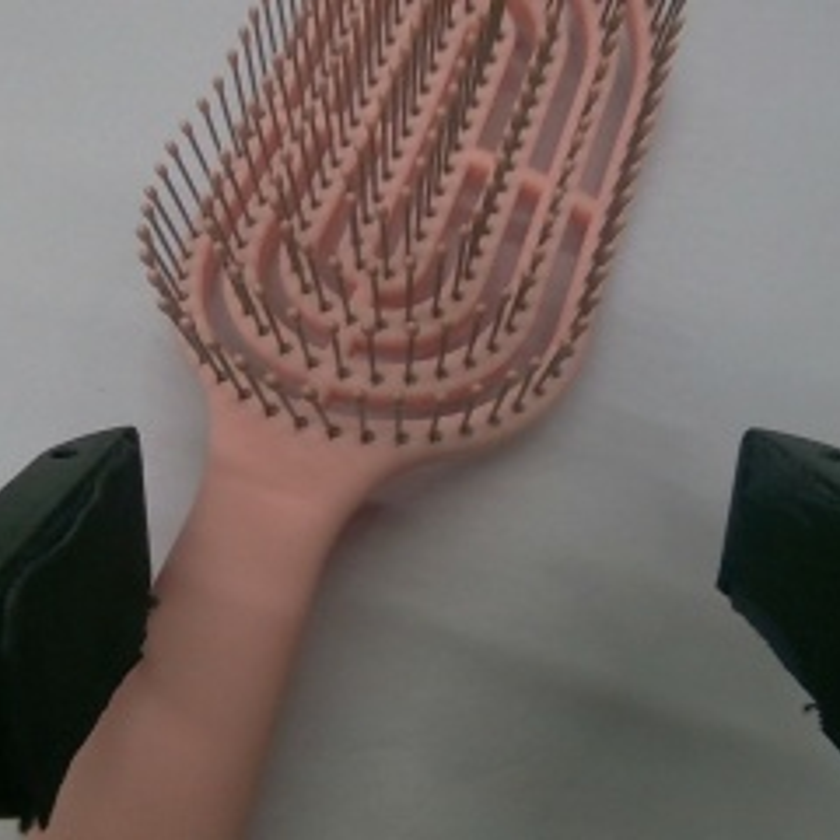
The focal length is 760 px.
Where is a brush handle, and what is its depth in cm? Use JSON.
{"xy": [162, 778], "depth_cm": 8.5}
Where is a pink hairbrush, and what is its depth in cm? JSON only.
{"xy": [295, 218], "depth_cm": 14.0}
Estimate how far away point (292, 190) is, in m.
0.14
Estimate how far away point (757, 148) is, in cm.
14.9
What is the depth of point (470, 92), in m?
0.15
